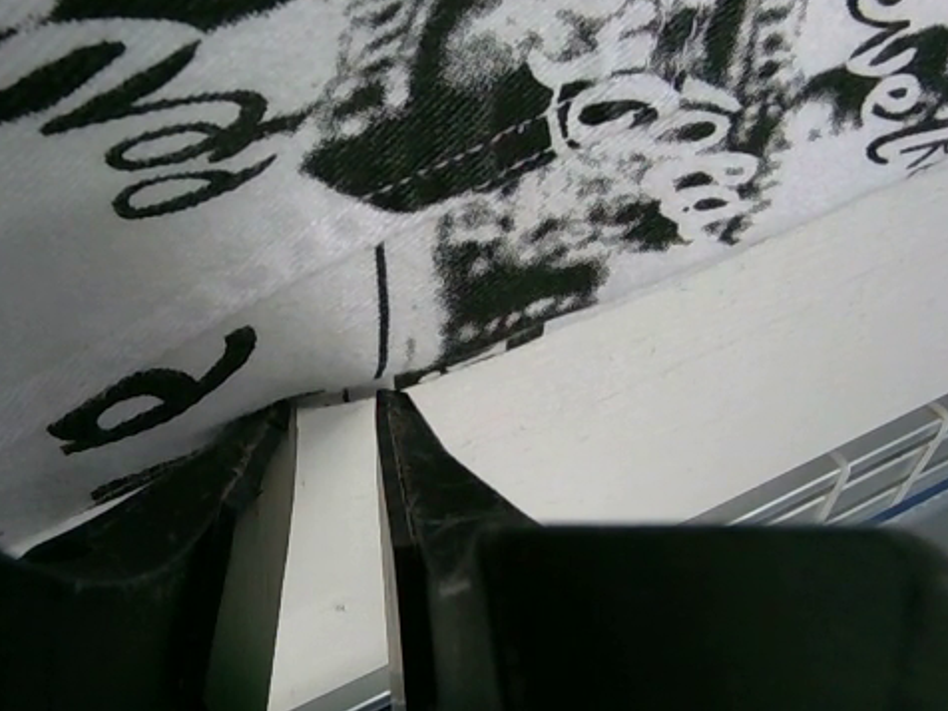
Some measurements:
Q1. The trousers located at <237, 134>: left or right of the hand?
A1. left

